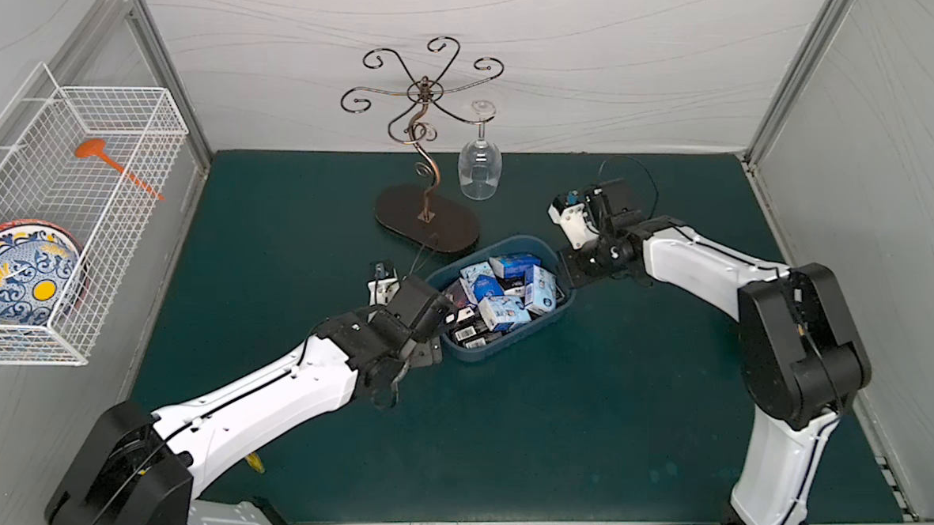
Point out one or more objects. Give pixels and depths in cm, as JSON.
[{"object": "blue yellow patterned plate", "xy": [15, 273], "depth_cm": 63.2}, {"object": "metal scroll cup stand", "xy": [429, 215], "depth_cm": 111.1}, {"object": "white wire basket", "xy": [32, 247], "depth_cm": 63.1}, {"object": "orange plastic spoon", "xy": [92, 147], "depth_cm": 79.4}]
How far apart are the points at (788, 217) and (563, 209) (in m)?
0.58
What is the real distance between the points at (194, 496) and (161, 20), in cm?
85.9
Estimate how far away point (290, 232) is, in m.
1.15
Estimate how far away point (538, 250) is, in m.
1.02
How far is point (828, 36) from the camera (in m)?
1.02
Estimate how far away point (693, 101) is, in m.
1.17
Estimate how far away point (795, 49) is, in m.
1.08
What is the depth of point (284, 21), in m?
1.02
